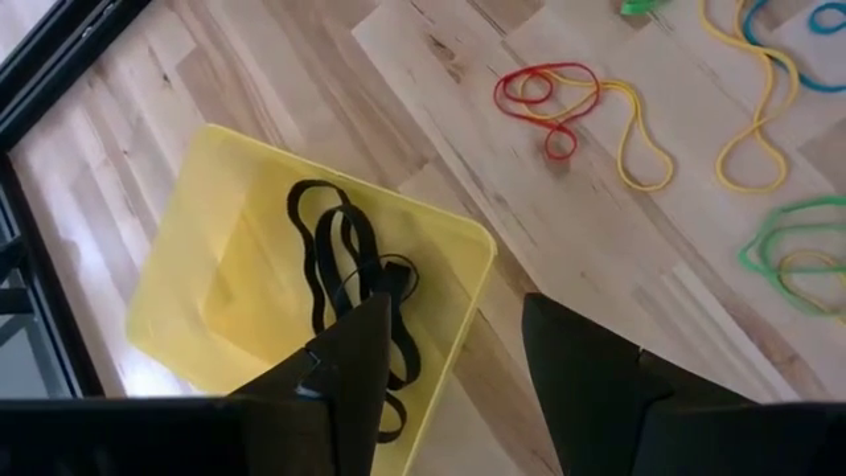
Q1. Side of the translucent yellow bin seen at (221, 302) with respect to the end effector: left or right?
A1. left

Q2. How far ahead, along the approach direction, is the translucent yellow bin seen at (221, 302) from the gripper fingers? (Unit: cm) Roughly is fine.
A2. 25

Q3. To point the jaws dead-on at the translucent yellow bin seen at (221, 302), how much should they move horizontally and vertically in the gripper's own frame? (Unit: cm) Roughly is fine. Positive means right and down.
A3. [-20, 13]

